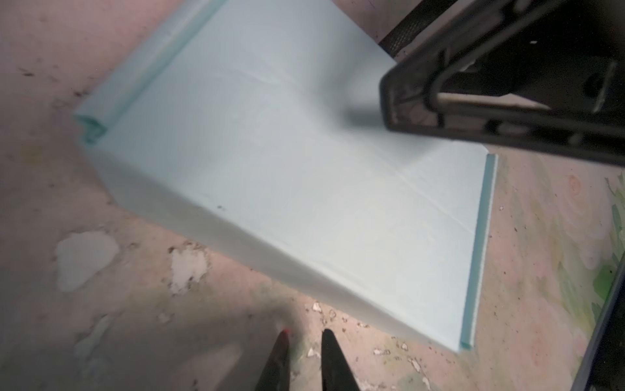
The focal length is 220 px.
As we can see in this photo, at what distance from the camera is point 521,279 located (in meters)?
0.18

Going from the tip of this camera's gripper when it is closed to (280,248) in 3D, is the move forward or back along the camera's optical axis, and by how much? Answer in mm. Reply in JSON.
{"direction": "back", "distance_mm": 23}

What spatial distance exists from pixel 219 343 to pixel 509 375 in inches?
8.11

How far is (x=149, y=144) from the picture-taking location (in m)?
0.06

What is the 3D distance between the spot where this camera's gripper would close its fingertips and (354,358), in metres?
0.04

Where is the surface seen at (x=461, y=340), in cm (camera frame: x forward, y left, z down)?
(9.3, -6.7, 5.0)

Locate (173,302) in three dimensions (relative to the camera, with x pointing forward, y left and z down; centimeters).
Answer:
(9.1, 5.4, 3.4)

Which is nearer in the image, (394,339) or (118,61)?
(118,61)

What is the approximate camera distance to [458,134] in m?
0.07

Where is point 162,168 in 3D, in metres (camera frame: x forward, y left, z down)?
(0.062, 0.040, -0.012)

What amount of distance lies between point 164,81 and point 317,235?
0.215ft

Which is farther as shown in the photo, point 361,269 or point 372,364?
point 372,364

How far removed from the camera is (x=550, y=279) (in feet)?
0.66

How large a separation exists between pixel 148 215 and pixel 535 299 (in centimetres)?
28.8

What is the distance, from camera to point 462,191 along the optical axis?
0.11m

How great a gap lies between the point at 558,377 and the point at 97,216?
1.095 ft

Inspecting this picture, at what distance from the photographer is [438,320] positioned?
0.09 metres

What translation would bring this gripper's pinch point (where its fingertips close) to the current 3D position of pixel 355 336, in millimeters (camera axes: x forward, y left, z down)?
(24, -29, 11)

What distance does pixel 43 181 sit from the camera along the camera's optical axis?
0.08m

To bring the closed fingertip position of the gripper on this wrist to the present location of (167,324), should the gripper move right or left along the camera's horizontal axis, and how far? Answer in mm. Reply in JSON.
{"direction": "left", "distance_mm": 54}

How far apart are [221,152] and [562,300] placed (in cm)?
31.3

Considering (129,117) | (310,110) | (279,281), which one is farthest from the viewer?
(279,281)

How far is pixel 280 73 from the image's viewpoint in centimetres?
8.2

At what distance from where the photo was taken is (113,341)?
0.08 metres

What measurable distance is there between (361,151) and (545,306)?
235 mm

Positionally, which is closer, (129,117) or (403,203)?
(129,117)

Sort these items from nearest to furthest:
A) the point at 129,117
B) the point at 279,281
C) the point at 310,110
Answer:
1. the point at 129,117
2. the point at 310,110
3. the point at 279,281
